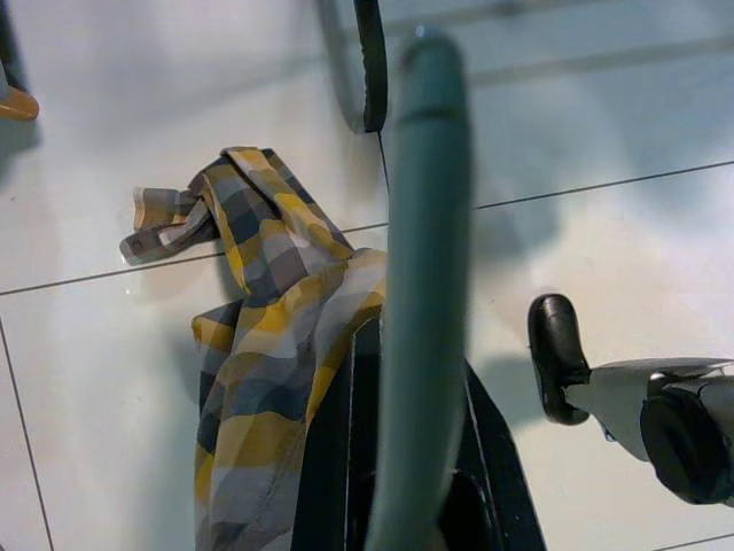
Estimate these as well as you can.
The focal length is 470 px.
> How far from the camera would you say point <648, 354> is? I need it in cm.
It's roughly 70.6 cm from the lens.
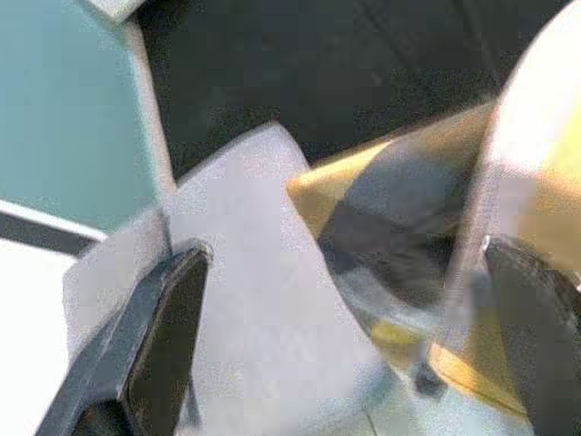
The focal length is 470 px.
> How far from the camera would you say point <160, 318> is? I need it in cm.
It's roughly 8.1 cm from the lens.
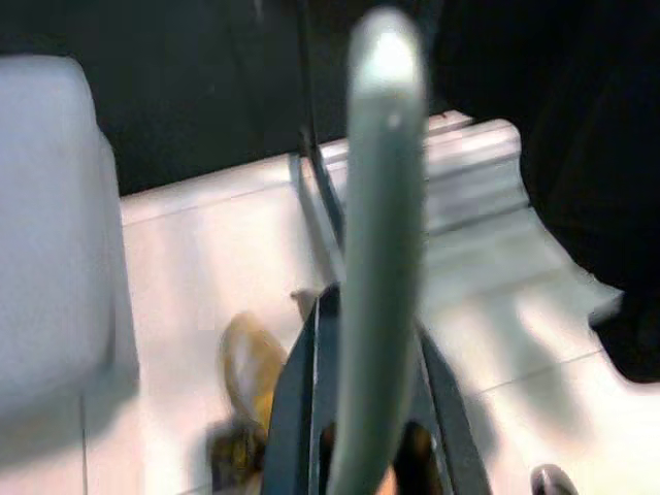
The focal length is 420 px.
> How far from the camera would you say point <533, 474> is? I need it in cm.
It's roughly 71.6 cm from the lens.
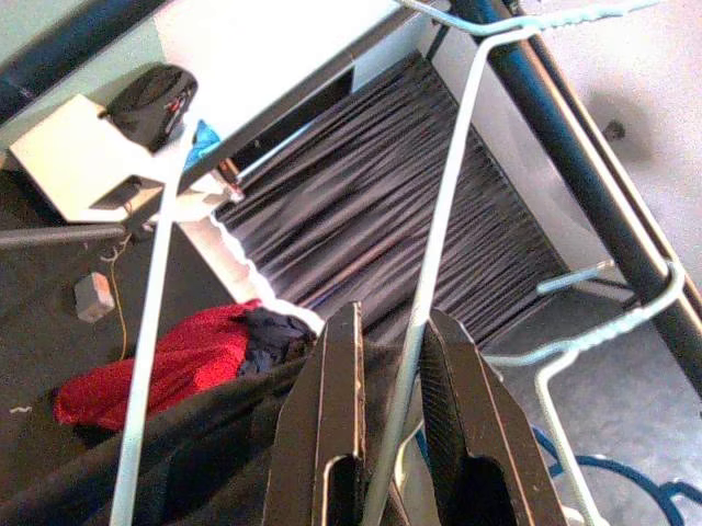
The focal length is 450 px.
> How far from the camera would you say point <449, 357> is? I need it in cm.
It's roughly 8.2 cm from the lens.
